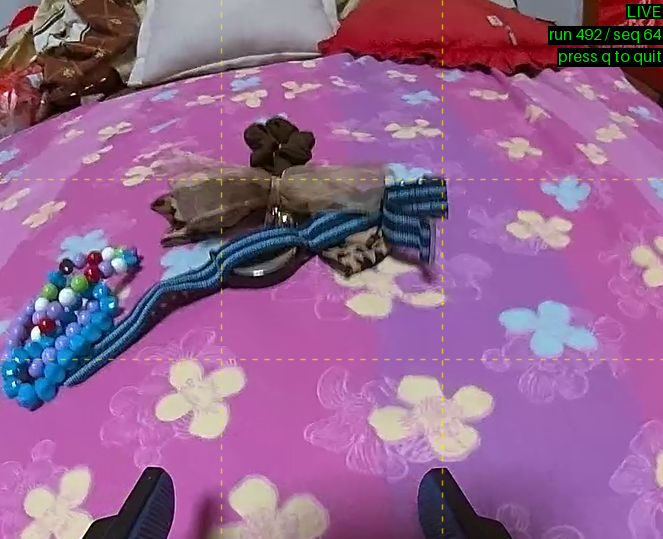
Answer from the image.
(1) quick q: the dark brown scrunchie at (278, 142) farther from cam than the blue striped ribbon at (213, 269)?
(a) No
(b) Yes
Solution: b
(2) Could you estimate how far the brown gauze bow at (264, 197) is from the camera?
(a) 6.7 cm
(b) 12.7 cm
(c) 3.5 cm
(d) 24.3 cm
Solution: d
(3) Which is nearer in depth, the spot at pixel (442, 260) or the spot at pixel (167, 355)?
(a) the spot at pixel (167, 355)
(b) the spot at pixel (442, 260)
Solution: a
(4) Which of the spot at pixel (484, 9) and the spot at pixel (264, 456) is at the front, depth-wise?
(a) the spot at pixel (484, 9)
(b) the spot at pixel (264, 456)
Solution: b
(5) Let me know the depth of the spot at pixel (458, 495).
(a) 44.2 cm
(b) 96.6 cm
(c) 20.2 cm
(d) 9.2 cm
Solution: d
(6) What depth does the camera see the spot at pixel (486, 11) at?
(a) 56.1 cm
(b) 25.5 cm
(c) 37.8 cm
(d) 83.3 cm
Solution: a
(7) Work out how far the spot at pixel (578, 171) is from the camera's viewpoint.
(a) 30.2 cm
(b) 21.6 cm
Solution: a
